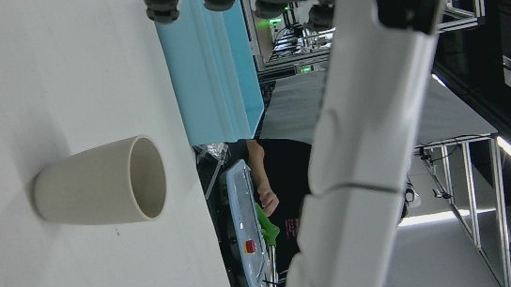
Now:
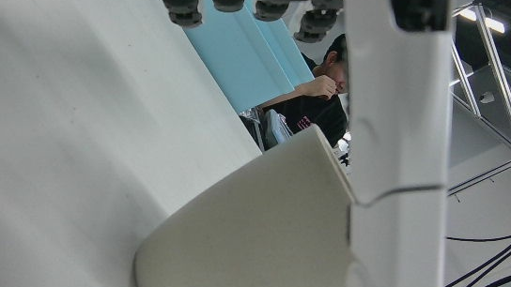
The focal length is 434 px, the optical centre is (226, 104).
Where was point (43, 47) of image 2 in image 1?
[44, 58]
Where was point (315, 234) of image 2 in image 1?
[109, 175]
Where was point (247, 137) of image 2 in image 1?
[190, 164]
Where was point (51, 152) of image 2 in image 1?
[22, 106]
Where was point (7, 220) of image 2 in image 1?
out of view
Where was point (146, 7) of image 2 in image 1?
[139, 51]
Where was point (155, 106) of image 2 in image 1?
[105, 110]
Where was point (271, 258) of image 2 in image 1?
[91, 181]
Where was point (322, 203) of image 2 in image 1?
[118, 163]
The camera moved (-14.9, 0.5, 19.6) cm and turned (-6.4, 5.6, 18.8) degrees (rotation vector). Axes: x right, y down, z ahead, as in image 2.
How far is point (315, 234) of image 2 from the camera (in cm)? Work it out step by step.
Same point in image 1: (109, 175)
Lens distortion: small
With the camera's turn undone = (109, 175) rotated by (6.4, -5.6, -18.8) degrees = (87, 169)
Shift in x = 87 − 315 = -228 px
Pixels from centre = 87 − 226 = -139 px
Depth = (focal length × move right − pixels from centre × move ahead) / shift = (434 × (-14.9) − (-139) × 19.6) / (-228) = (-6466.6 − (-2724.4)) / (-228) = -3742.2 / (-228) = 16.4 cm
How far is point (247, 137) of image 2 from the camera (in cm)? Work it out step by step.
Same point in image 1: (190, 164)
Lens distortion: small
With the camera's turn undone = (190, 164) rotated by (6.4, -5.6, -18.8) degrees = (162, 132)
Shift in x = 162 − 247 = -85 px
Pixels from centre = 162 − 226 = -64 px
Depth = (focal length × move right − pixels from centre × move ahead) / shift = (434 × (-14.9) − (-64) × 19.6) / (-85) = (-6466.6 − (-1254.4)) / (-85) = -5212.2 / (-85) = 61.3 cm
